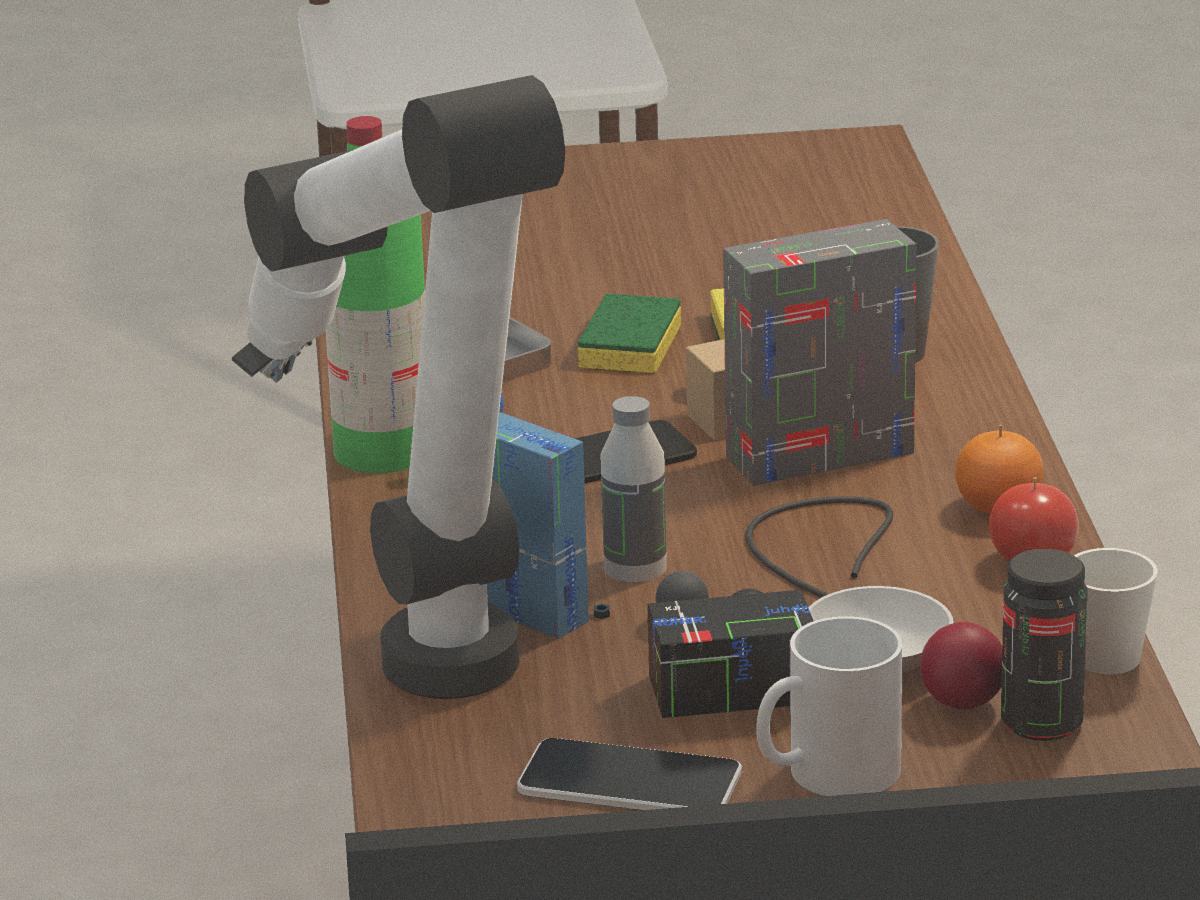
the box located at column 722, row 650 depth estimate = 2.87 m.
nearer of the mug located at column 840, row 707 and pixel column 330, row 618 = The mug located at column 840, row 707.
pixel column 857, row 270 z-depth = 3.19 m.
